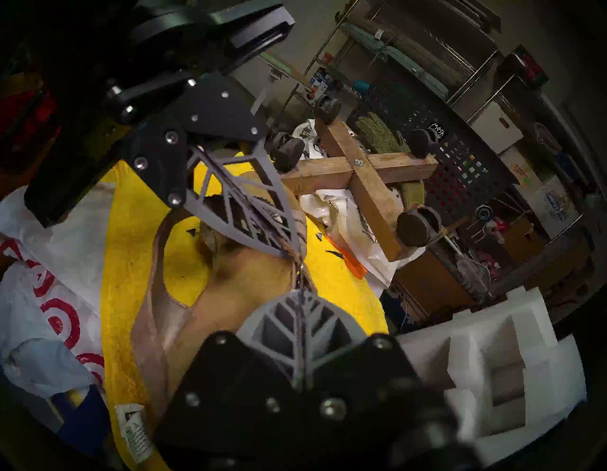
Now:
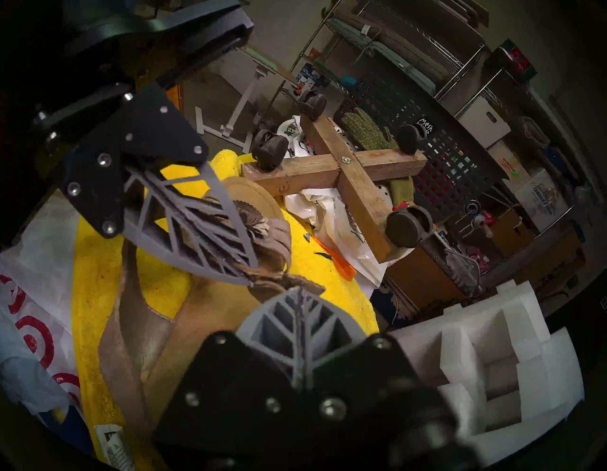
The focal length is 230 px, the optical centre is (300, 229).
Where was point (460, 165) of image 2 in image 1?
[471, 170]
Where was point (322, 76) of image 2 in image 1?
[335, 80]
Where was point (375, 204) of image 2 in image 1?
[386, 205]
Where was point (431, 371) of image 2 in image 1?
[439, 375]
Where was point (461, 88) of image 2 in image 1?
[474, 93]
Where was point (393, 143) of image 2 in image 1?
[405, 147]
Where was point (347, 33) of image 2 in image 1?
[360, 37]
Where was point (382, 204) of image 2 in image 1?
[393, 205]
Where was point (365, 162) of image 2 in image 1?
[377, 165]
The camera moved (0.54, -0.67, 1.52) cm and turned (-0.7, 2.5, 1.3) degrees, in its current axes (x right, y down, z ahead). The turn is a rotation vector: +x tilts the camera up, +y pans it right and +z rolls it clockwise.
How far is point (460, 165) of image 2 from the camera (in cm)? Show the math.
Same point in image 1: (471, 170)
Lens distortion: too large to triangulate
Depth by eye ≈ 56.5 cm
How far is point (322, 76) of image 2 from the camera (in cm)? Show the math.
Same point in image 1: (335, 80)
Lens distortion: too large to triangulate
Depth by eye ≈ 209.6 cm
